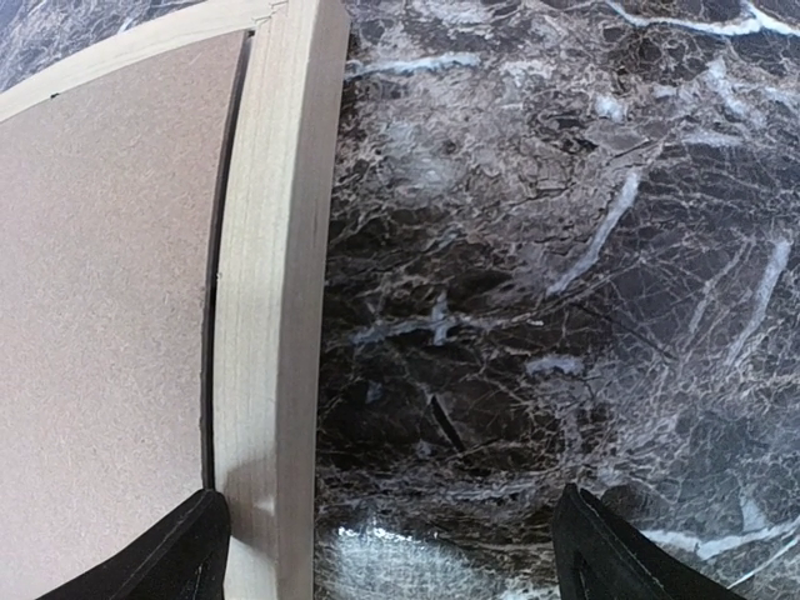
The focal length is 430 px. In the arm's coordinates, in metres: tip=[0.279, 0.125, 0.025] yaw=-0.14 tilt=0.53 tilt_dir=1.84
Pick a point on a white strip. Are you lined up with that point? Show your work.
White strip: pixel (623, 203)
Spot straight below the gripper: (404, 490)
Error right in the image ≈ 0.059 m
Error up in the image ≈ 0.077 m
Image right, in the arm's axes = (cos(yaw), sin(yaw)) = (cos(-0.14), sin(-0.14)) = (0.990, -0.140)
Image up, in the arm's axes = (-sin(yaw), cos(yaw)) = (0.140, 0.990)
Move = error right · image right + error up · image up = 0.059 · (0.990, -0.140) + 0.077 · (0.140, 0.990) = (0.069, 0.068) m
Target = tip + move = (0.279, 0.125) + (0.069, 0.068) = (0.348, 0.193) m
Length of the move = √(0.069² + 0.068²) = 0.097 m
Lined up (within 0.02 m)? 0.097 ≥ 0.02, so no
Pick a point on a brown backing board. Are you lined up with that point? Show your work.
Brown backing board: pixel (109, 163)
Spot straight below the gripper: (404, 490)
Error right in the image ≈ -0.089 m
Error up in the image ≈ 0.096 m
Image right, in the arm's axes = (cos(yaw), sin(yaw)) = (cos(-0.14), sin(-0.14)) = (0.990, -0.140)
Image up, in the arm's axes = (-sin(yaw), cos(yaw)) = (0.140, 0.990)
Move = error right · image right + error up · image up = -0.089 · (0.990, -0.140) + 0.096 · (0.140, 0.990) = (-0.075, 0.107) m
Target = tip + move = (0.279, 0.125) + (-0.075, 0.107) = (0.204, 0.232) m
Length of the move = √((-0.075)² + 0.107²) = 0.131 m
Lined up (within 0.02 m)? 0.131 ≥ 0.02, so no
